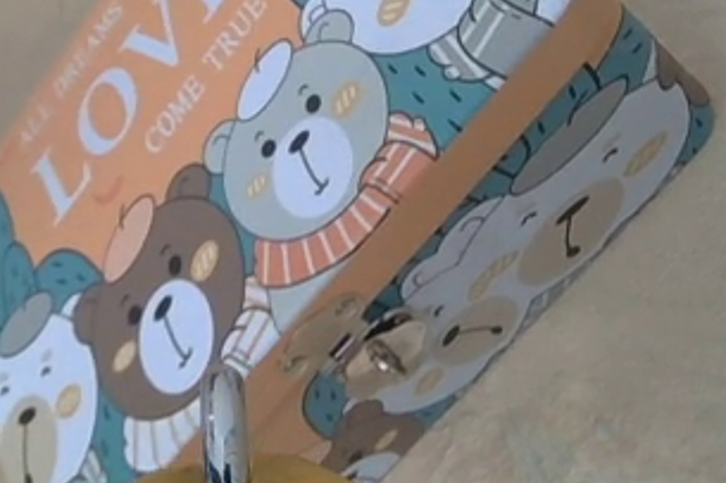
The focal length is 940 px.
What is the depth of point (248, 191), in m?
0.199
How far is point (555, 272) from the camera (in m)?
0.213
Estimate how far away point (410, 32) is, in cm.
18.0
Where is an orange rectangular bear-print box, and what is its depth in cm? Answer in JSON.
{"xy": [358, 113], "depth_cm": 18.3}
